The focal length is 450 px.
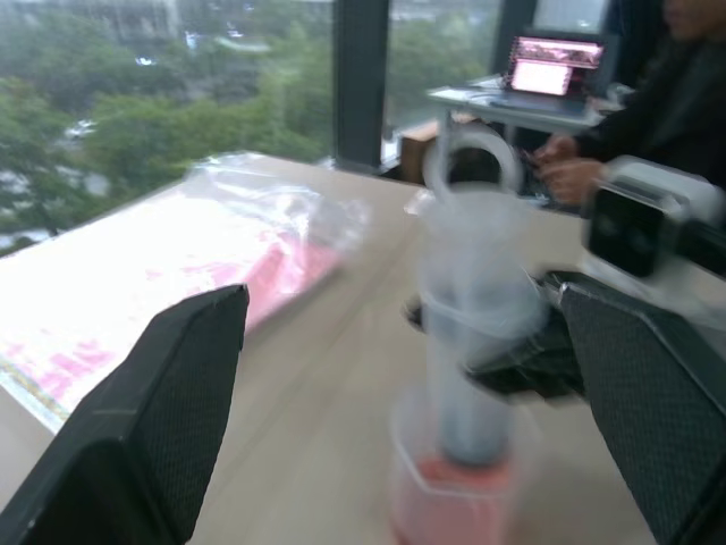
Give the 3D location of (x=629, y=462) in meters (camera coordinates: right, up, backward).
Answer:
(0.045, -0.033, -0.076)

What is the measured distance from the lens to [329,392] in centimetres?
35.6

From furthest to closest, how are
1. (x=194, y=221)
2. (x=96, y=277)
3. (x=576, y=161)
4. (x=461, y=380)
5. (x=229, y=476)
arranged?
(x=576, y=161)
(x=194, y=221)
(x=96, y=277)
(x=229, y=476)
(x=461, y=380)

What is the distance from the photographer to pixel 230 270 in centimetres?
44.5

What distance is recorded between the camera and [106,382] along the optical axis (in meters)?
0.06

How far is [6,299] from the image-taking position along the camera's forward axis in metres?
0.38

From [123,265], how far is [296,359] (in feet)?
0.68

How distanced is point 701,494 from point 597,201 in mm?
168

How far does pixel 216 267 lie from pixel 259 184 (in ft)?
0.56

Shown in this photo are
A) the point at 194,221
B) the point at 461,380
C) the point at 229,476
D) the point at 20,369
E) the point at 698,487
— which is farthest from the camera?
the point at 194,221

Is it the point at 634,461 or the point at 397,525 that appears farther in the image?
the point at 397,525

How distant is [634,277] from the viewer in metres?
0.20

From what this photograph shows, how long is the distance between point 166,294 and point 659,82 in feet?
3.33

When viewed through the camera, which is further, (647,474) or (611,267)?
(611,267)

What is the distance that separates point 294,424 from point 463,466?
0.508 ft

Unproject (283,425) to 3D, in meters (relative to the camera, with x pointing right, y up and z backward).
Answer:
(-0.060, -0.113, -0.327)

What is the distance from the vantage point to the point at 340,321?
0.43 m

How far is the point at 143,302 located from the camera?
0.39 metres

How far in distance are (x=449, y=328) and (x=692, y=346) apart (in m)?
0.09

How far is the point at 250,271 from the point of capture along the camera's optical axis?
44.6cm

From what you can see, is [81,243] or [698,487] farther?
[81,243]

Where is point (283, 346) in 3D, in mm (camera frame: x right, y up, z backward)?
(-73, -68, -399)

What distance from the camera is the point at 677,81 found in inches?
34.36
